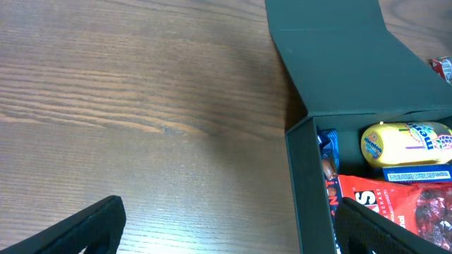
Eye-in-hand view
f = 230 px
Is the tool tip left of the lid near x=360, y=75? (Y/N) Y.
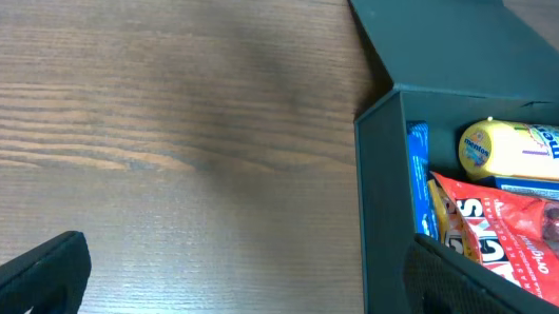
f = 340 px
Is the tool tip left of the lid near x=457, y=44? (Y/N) Y.
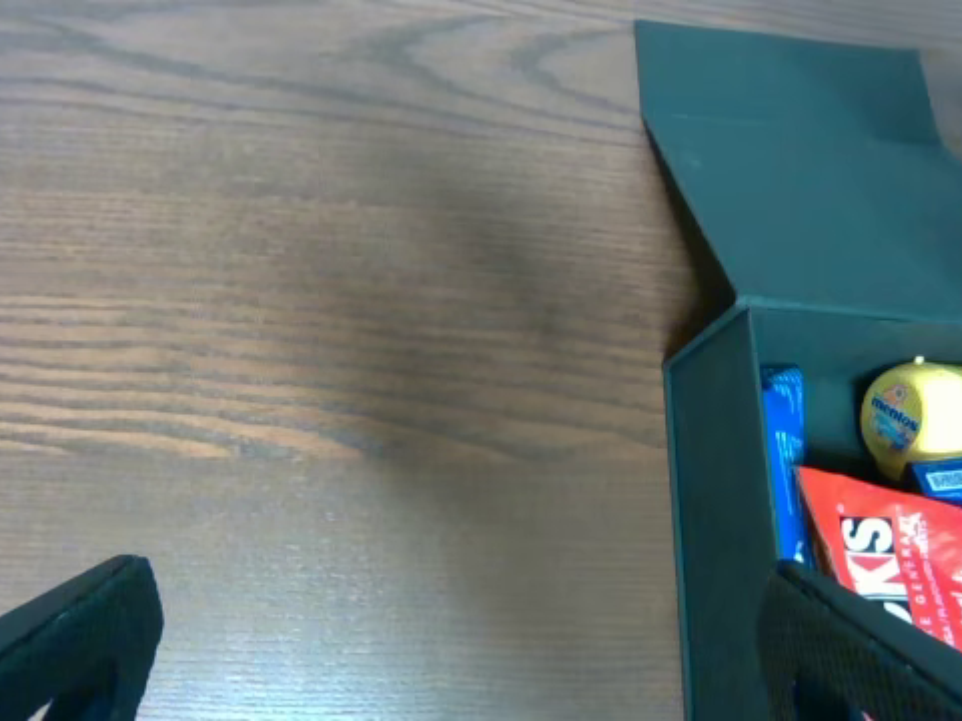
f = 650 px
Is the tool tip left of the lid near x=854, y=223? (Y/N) Y.
